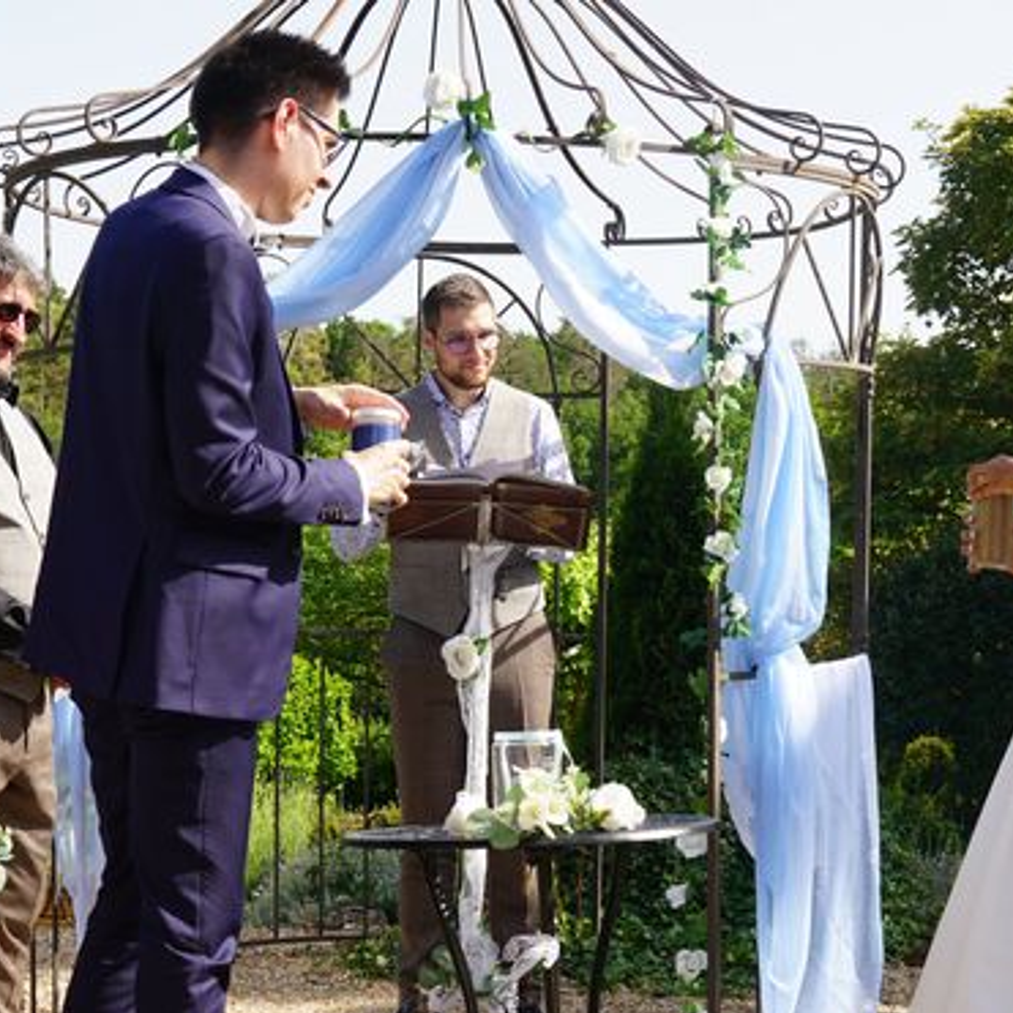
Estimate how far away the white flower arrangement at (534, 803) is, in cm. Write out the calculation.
Opposite edges: (447, 821), (636, 796)
Real size: about 35.8 cm
Size in pixels = sqrt((636 - 447)^2 + (821 - 796)^2) = 191 px
Focal length: about 2110 px
Distance from the camera = focal length * real size / size in pixels = 2110 * 35.8 / 191 = 395.5 cm
